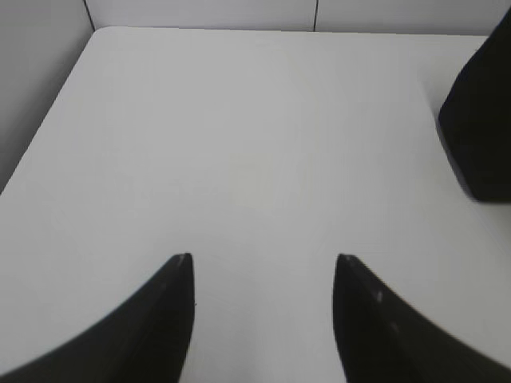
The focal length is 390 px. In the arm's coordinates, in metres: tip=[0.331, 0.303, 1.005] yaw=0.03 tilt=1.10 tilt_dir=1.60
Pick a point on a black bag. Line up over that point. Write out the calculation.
Black bag: at (479, 120)
Going straight down, the gripper lands: below the image
Gap right in the image ≈ 0.228 m
Gap up in the image ≈ 0.264 m
Image right, in the arm's axes = (cos(yaw), sin(yaw)) = (cos(0.03), sin(0.03)) = (1.000, 0.030)
Image up, in the arm's axes = (-sin(yaw), cos(yaw)) = (-0.030, 1.000)
Move = gap right × image right + gap up × image up = 0.228 × (1.000, 0.030) + 0.264 × (-0.030, 1.000) = (0.220, 0.271) m
New position = tip + move = (0.331, 0.303) + (0.220, 0.271) = (0.551, 0.574) m
Length of the move = √(0.220² + 0.271²) = 0.349 m
Lined up before moving (within 0.02 m)? 0.349 ≥ 0.02, so no
